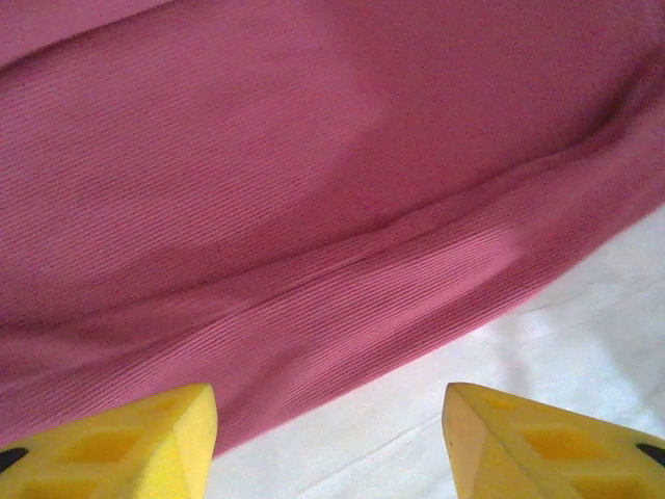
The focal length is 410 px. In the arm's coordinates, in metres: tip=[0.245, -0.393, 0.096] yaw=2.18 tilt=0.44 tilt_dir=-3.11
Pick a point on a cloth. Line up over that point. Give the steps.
Cloth: pixel (313, 177)
Spot straight below the gripper: (283, 326)
Error right in the image ≈ 0.013 m
Error up in the image ≈ 0.058 m
Image right, in the arm's axes = (cos(yaw), sin(yaw)) = (cos(2.18), sin(2.18)) = (-0.572, 0.820)
Image up, in the arm's axes = (-sin(yaw), cos(yaw)) = (-0.820, -0.572)
Move = error right * image right + error up * image up = 0.013 * (-0.572, 0.820) + 0.058 * (-0.820, -0.572) = (-0.055, -0.023) m
Goal = tip + move = (0.245, -0.393) + (-0.055, -0.023) = (0.190, -0.416) m
Length of the move = sqrt((-0.055)^2 + (-0.023)^2) = 0.060 m
Lined up to begin with (within 0.02 m)? 0.060 >= 0.02, so no
